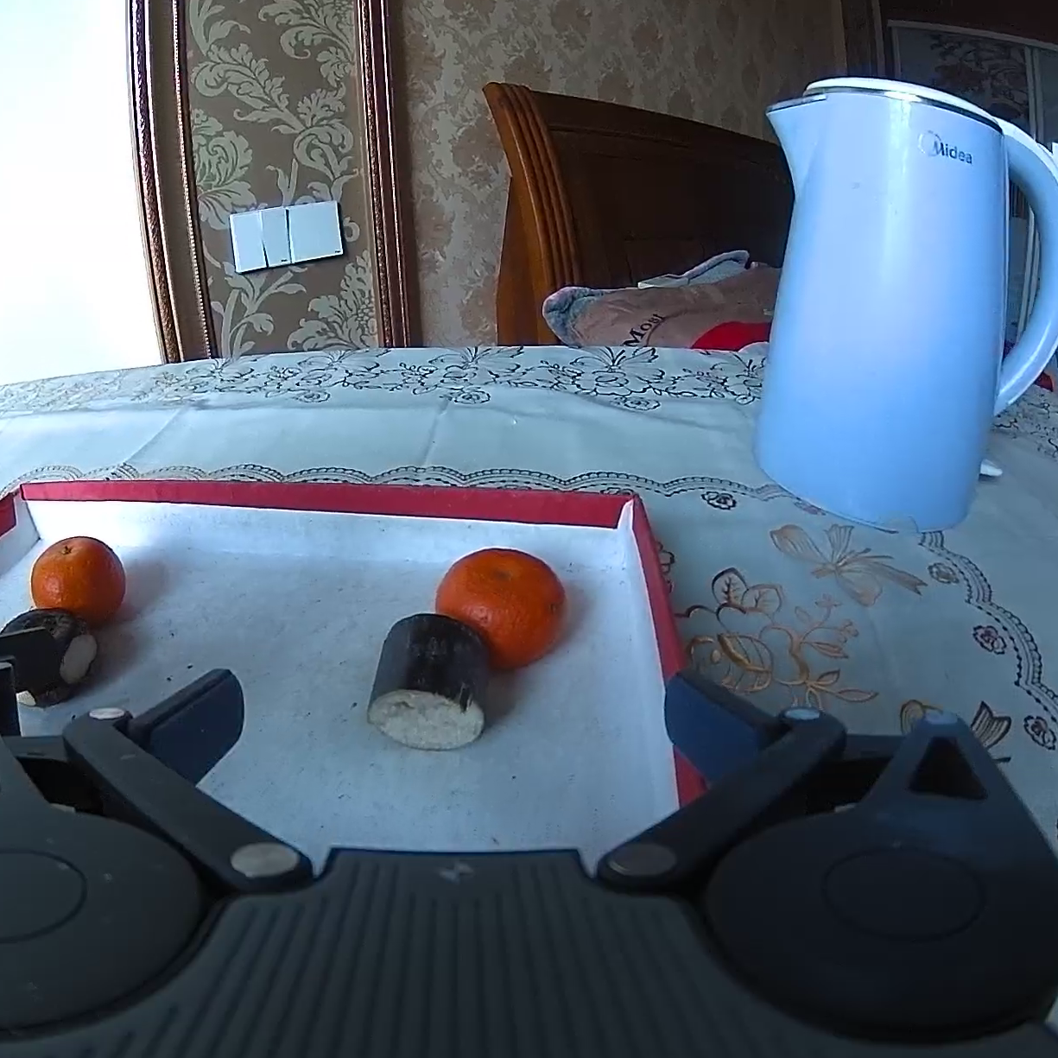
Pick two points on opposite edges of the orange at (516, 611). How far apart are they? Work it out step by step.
Physical size ~ 4.3 cm
Edge pixels: (461, 559), (553, 646)
Size in the image = sqrt((553 - 461)**2 + (646 - 559)**2) = 127 px
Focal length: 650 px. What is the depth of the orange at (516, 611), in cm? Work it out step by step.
Depth = focal length * physical size / size in the image = 650 * 4.3 / 127 = 22.0 cm
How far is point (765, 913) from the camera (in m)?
0.045
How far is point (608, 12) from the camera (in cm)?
109.3
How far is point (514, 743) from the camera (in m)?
0.188
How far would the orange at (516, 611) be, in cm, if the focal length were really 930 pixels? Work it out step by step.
Depth = focal length * physical size / size in the image = 930 * 4.3 / 127 = 31.5 cm
